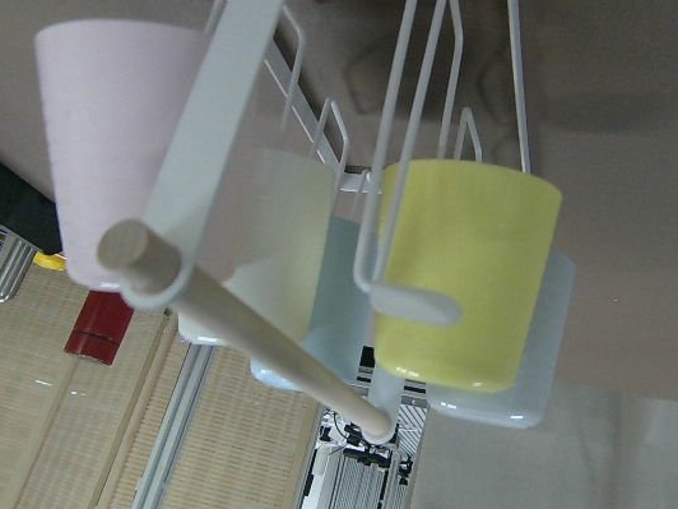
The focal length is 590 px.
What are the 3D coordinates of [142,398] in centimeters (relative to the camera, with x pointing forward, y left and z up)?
(140.4, 45.7, -33.5)

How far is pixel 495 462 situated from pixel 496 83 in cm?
96.6

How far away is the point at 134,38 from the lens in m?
0.180

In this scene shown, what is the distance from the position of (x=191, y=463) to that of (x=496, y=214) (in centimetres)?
119.8

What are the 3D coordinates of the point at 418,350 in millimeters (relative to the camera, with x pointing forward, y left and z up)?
(216, -29, -35)

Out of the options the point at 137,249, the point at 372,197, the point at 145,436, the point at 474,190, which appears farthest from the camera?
the point at 145,436

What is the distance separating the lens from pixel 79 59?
18.3cm

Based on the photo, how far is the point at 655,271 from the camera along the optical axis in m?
0.438

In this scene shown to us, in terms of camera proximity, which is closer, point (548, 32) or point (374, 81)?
point (548, 32)

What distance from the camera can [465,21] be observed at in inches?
10.59

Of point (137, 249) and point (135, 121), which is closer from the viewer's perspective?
point (137, 249)

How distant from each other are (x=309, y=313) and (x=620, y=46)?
7.18 inches

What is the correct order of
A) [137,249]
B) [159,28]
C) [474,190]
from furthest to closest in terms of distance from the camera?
[474,190] → [159,28] → [137,249]

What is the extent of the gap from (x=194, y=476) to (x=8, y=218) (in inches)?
32.59

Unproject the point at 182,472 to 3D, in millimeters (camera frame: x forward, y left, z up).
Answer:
(1255, 324, -454)

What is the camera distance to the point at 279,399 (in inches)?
51.74

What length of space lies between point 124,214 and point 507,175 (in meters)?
0.132

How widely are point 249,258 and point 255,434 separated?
1.124 m

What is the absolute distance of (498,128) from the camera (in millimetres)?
333

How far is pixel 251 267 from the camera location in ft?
0.793

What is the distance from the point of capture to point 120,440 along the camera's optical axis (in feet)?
4.516

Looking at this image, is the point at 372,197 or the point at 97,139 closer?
the point at 372,197

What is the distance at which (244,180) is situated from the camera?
0.216 m
